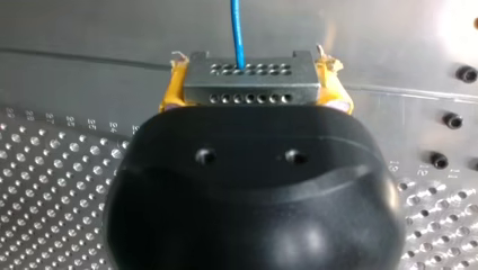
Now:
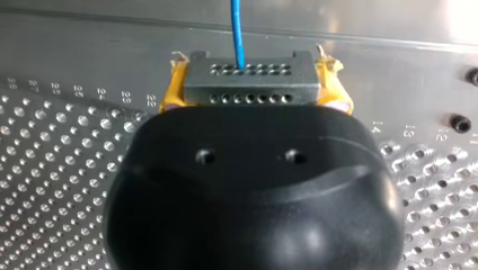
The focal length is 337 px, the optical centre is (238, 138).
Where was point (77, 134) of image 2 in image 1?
[89, 161]
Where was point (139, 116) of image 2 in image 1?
hidden
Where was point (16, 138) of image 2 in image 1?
[30, 165]
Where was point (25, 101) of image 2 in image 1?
[41, 132]
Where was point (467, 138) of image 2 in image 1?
[445, 173]
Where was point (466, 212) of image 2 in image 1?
[446, 238]
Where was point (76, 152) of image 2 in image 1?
[87, 178]
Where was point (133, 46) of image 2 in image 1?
[144, 86]
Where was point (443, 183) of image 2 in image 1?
[425, 213]
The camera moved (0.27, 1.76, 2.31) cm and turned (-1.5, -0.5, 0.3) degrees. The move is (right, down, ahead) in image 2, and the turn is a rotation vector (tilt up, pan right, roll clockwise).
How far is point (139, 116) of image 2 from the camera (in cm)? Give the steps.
In image 1: hidden, so can't triangulate
Depth by eye ≈ 26.1 cm
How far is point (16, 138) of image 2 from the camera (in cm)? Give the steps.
In image 1: (30, 165)
Lens distortion: small
Corrected for the turn = (30, 165) rotated by (1.5, 0.5, -0.3) degrees = (35, 157)
Parallax in x = 35 − 16 = 19 px
Pixels from centre = 35 − 238 = -203 px
Depth = (focal length × move right − pixels from centre × move ahead) ÷ parallax = (337 × 0.27 − (-203) × 2.31) ÷ 19 = (90.99 − (-468.93)) ÷ 19 = 559.92 ÷ 19 = 29.5 cm
